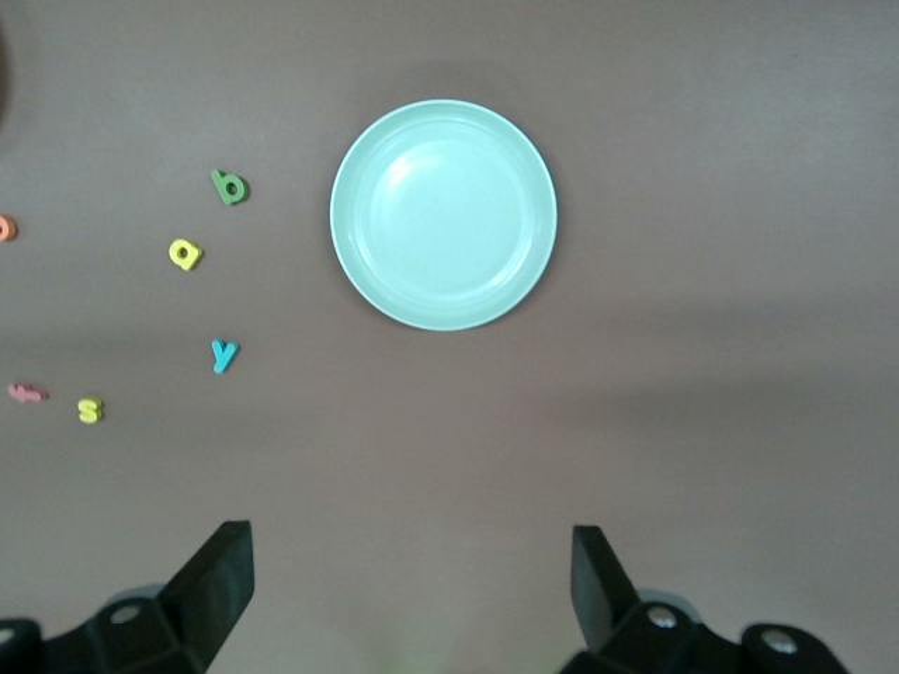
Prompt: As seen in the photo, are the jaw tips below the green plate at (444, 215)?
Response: Yes.

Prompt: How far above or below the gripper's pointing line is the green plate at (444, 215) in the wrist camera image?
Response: 133 mm up.

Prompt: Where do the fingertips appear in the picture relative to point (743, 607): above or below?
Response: Above.

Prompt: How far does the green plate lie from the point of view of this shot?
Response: Approx. 493 mm.

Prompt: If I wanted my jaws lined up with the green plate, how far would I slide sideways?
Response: 6 mm right.

